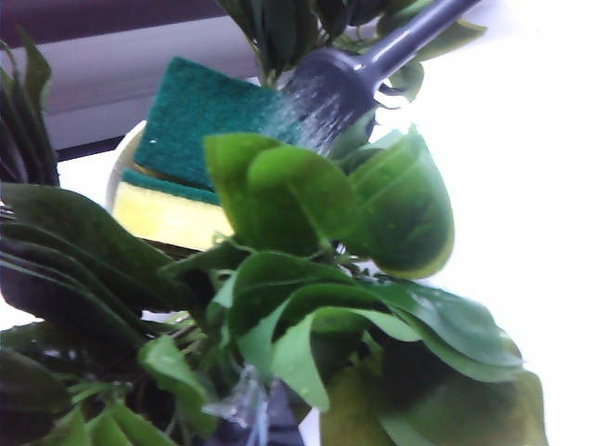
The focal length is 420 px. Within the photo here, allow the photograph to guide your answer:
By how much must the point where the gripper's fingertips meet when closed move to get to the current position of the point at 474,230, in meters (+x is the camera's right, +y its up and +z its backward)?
(0.175, 0.031, -0.318)

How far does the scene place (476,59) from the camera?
0.536 metres

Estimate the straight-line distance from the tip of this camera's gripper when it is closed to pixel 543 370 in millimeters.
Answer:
342

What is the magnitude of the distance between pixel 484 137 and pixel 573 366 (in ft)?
0.811

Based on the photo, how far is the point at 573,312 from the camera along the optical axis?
38.1 centimetres

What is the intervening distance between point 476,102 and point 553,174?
118 mm

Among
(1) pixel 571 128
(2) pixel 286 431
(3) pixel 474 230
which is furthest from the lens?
(1) pixel 571 128

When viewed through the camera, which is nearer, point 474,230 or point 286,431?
point 286,431

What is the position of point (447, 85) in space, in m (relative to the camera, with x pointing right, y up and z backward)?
(0.171, 0.165, -0.507)

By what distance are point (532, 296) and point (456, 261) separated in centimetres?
7.3

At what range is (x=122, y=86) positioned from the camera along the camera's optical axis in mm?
457

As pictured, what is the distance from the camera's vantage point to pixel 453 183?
0.438m

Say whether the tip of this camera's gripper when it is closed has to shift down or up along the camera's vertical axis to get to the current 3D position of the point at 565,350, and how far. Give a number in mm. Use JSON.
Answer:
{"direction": "down", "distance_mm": 71}

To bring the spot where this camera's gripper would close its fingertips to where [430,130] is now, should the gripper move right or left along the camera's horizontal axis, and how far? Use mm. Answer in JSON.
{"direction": "right", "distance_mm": 149}

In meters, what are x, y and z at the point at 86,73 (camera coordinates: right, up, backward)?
(-0.236, 0.162, -0.457)

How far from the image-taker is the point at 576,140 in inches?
19.11

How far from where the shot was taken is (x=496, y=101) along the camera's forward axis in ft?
1.649

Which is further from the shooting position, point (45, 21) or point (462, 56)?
point (462, 56)

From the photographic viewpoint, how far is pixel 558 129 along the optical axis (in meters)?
0.491

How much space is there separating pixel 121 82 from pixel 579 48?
585 millimetres

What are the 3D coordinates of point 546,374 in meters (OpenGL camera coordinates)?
(0.200, -0.125, -0.352)

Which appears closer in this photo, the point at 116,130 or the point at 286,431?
the point at 286,431

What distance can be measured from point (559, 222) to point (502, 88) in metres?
0.185

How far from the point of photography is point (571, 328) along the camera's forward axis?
374 mm

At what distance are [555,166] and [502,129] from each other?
0.226 feet

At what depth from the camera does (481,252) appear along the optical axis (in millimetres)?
402

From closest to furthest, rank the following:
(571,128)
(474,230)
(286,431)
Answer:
(286,431) < (474,230) < (571,128)
